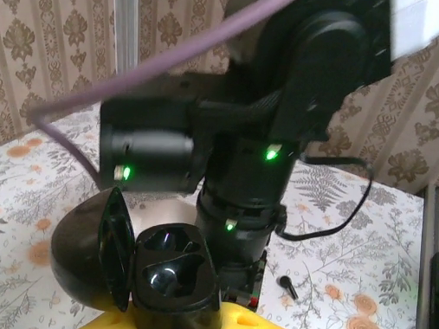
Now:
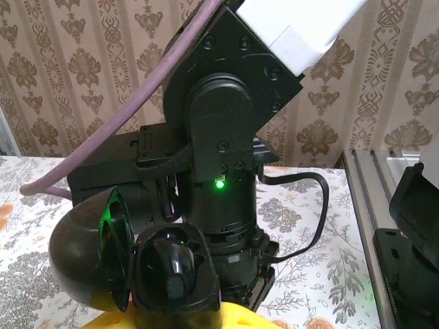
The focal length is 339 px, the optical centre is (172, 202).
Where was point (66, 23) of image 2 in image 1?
[224, 0]
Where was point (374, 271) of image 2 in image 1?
[424, 280]
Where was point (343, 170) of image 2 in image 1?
[422, 199]
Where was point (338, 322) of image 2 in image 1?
[381, 303]
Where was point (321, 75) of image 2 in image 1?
[435, 110]
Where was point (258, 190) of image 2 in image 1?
[340, 190]
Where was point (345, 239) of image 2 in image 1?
[407, 250]
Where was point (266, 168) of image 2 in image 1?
[352, 175]
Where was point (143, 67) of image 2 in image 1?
hidden
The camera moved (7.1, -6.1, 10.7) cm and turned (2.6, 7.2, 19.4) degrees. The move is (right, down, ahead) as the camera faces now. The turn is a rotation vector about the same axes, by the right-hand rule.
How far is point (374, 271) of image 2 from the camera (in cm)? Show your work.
Same point in image 1: (424, 280)
Lens distortion: small
With the camera's turn undone = (424, 280) rotated by (-2.6, -7.2, -19.4) degrees = (378, 214)
Shift in y = 214 − 271 = -57 px
Pixels from centre = 214 − 202 = 12 px
Depth = (focal length × move down − pixels from centre × move ahead) ÷ shift = (339 × (-6.1) − 12 × 10.7) ÷ (-57) = (-2067.9 − 128.4) ÷ (-57) = -2196.3 ÷ (-57) = 38.5 cm
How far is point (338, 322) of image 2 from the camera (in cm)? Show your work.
Same point in image 1: (381, 303)
Lens distortion: small
With the camera's turn undone = (381, 303) rotated by (-2.6, -7.2, -19.4) degrees = (351, 248)
Shift in y = 248 − 322 = -74 px
Pixels from centre = 248 − 202 = 46 px
Depth = (focal length × move down − pixels from centre × move ahead) ÷ shift = (339 × (-6.1) − 46 × 10.7) ÷ (-74) = (-2067.9 − 492.2) ÷ (-74) = -2560.1 ÷ (-74) = 34.6 cm
